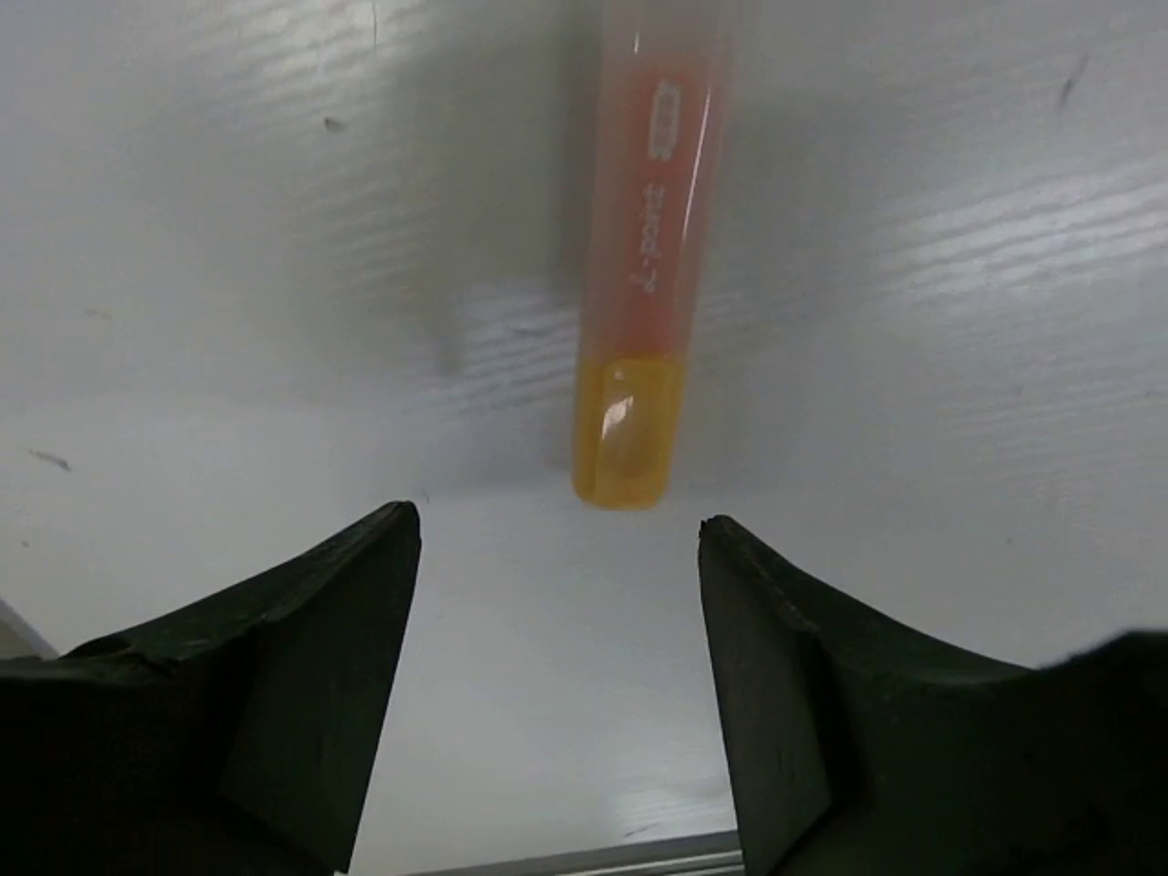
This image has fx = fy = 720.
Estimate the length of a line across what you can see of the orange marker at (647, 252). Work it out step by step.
True size ≈ 2.4 cm
Edge pixels: (592, 248), (702, 256)
Apparent size = √((702 - 592)² + (256 - 248)²) = 110 px
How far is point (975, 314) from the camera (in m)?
0.163
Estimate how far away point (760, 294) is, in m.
0.160
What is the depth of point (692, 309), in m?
0.159
